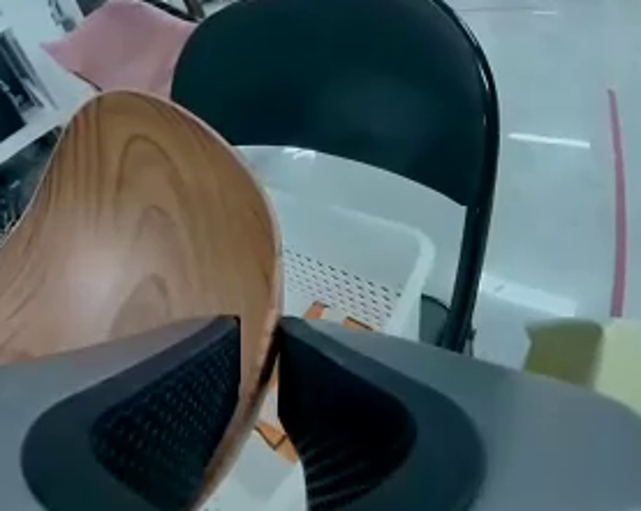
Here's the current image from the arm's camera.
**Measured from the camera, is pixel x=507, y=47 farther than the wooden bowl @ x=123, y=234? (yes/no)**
Yes.

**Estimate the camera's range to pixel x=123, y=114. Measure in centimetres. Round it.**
15 centimeters.

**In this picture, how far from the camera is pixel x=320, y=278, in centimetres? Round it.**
42 centimeters.

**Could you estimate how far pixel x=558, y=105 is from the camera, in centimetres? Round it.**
121 centimeters.

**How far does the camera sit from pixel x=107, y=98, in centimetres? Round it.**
14 centimeters.

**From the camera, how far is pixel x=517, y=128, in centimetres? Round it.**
121 centimeters.

